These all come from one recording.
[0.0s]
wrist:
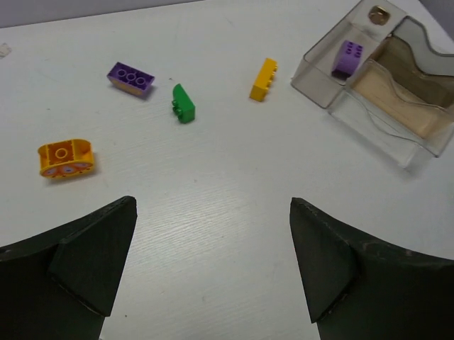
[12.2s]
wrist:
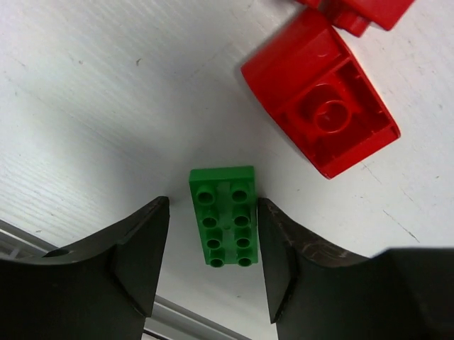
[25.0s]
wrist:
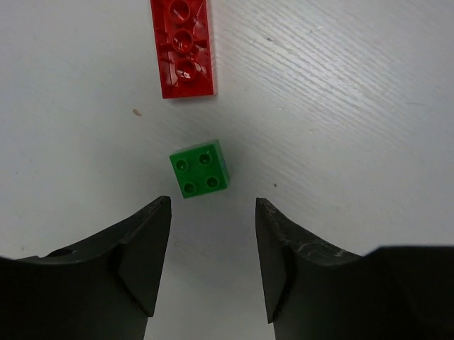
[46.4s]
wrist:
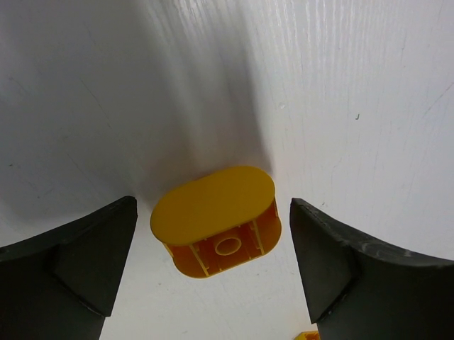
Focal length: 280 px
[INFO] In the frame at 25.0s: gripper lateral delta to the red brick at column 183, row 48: Left by 18 mm.
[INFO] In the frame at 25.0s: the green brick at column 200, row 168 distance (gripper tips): 36 mm.
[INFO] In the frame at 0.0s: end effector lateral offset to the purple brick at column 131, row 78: Left by 135 mm.
